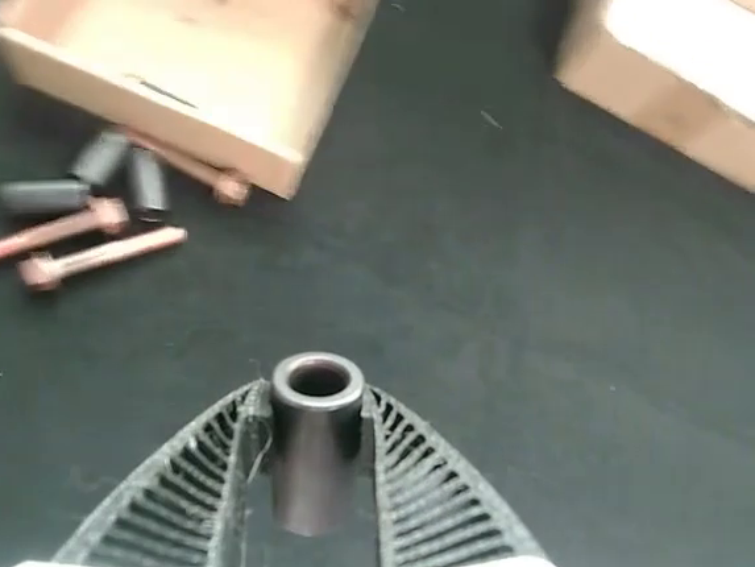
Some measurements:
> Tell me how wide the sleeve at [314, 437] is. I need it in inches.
0.7 in
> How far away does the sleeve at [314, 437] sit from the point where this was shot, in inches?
4.8 in
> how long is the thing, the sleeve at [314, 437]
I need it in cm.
4.2 cm
